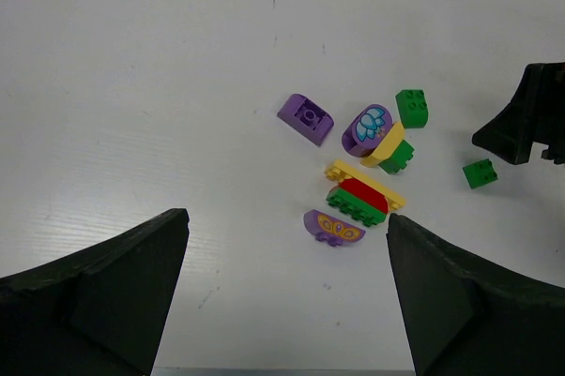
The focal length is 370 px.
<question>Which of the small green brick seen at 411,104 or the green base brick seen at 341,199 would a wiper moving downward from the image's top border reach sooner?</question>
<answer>The small green brick.</answer>
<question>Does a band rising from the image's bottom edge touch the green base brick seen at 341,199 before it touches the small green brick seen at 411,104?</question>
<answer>Yes.</answer>
